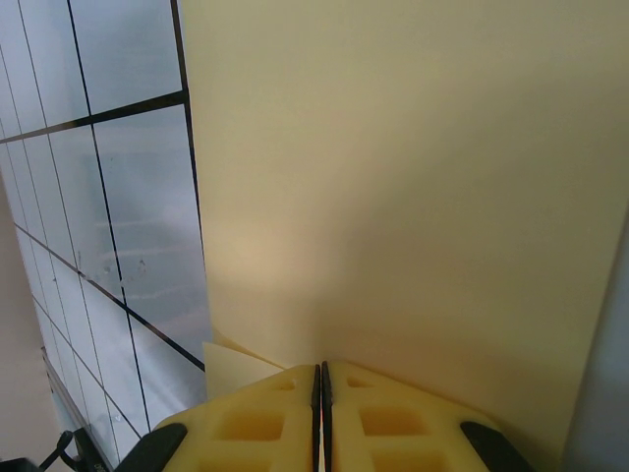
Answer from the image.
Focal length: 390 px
In the actual world, point (110,67) is how far from point (438,383)? In m, please. 0.167 m.
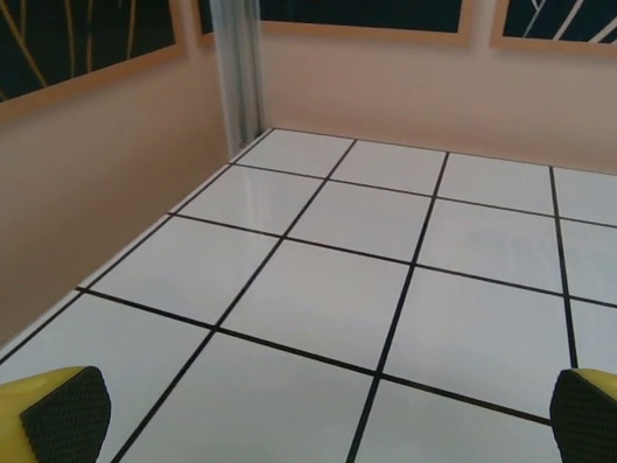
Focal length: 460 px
In the actual world, point (313,12) is how far from point (208,218)? In m, please. 0.258 m.
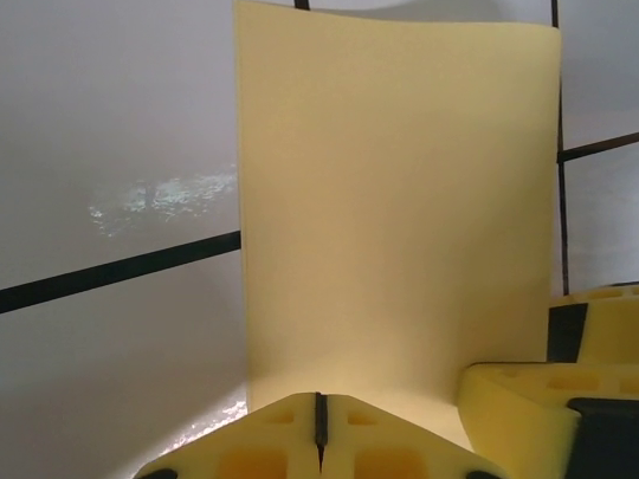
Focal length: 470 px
In the actual world, point (527,371) is how far from point (107,412)? In m, please. 0.094 m.
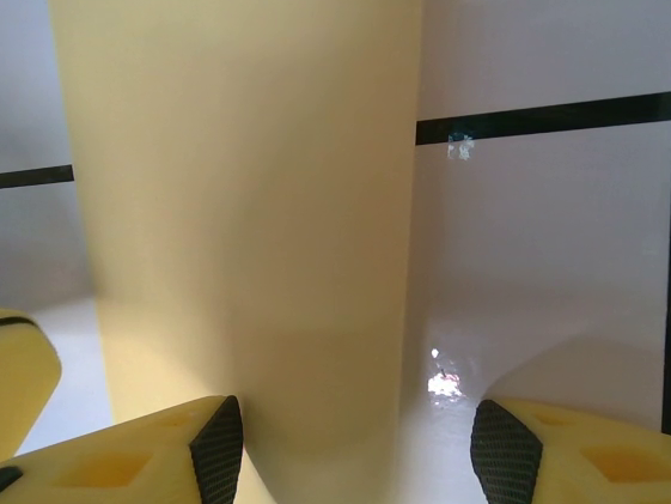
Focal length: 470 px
In the actual world, point (492,72) is how far from point (55,35)? In m, please. 0.094 m.
